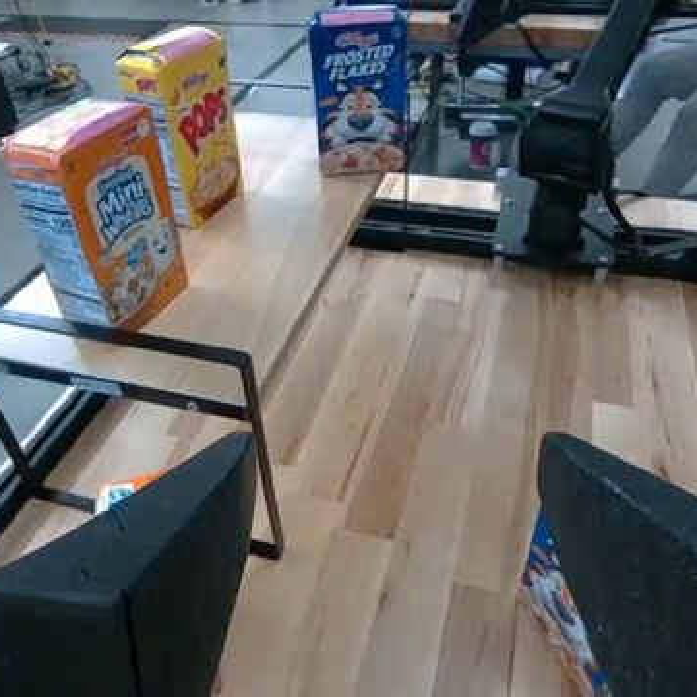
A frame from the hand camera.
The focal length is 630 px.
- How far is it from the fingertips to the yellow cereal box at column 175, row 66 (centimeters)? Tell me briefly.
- Looks like 39.4 centimetres.
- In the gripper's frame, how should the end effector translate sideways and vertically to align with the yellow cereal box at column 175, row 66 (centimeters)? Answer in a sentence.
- Move 12.8 centimetres left and 9.4 centimetres up.
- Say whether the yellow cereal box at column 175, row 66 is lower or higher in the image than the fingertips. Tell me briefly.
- The yellow cereal box at column 175, row 66 is higher in the image.
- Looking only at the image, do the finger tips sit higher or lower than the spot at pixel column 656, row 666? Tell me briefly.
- In the image, the finger tips appear higher than the spot at pixel column 656, row 666.
